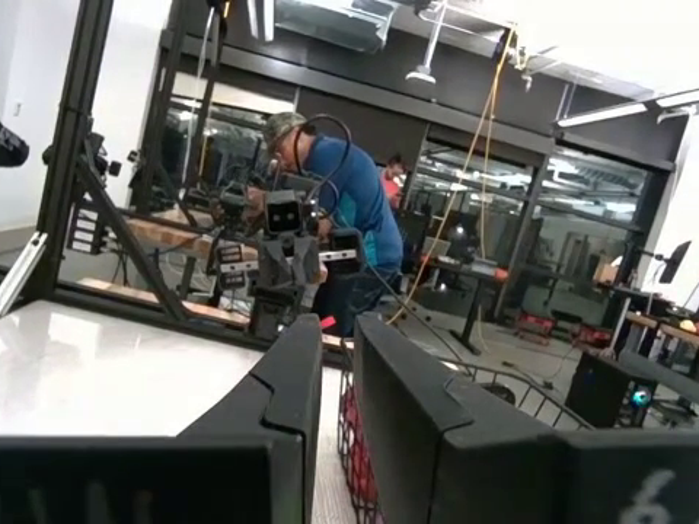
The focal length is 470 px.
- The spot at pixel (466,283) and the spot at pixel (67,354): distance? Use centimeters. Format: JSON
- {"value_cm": 404}
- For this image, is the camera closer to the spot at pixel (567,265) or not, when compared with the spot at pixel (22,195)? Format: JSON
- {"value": false}
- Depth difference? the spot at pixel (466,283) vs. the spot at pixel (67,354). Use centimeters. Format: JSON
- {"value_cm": 381}
